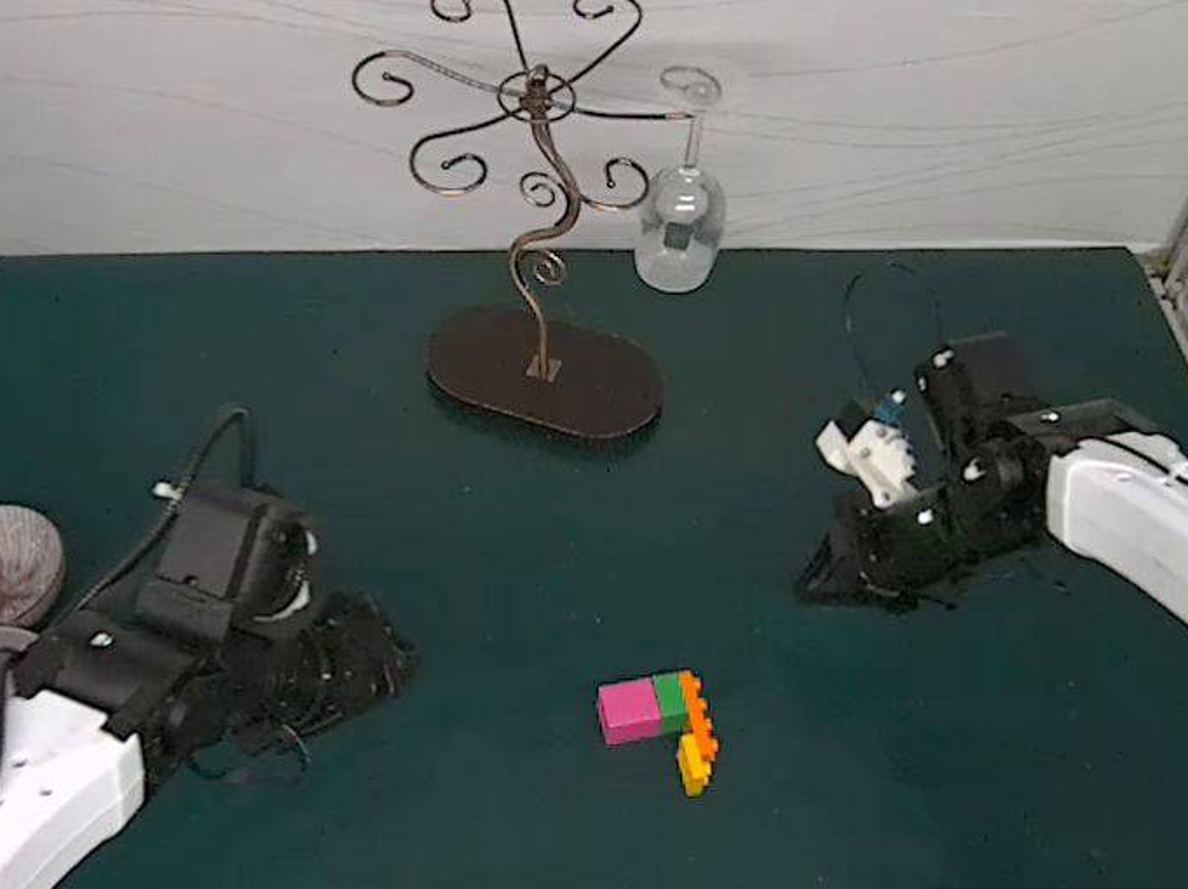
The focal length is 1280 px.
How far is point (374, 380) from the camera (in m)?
1.142
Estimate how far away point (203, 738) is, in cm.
60.4
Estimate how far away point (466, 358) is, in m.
1.143
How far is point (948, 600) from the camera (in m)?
0.845
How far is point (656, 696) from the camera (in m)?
0.925
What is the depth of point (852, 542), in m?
0.817
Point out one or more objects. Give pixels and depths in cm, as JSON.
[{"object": "bronze scroll glass stand", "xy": [515, 365], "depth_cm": 112.9}]
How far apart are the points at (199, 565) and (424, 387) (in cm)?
53.2
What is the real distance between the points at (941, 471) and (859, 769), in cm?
24.0
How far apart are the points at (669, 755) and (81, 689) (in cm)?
48.4
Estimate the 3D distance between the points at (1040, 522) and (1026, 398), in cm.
10.4
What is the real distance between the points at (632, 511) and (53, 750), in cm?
49.2
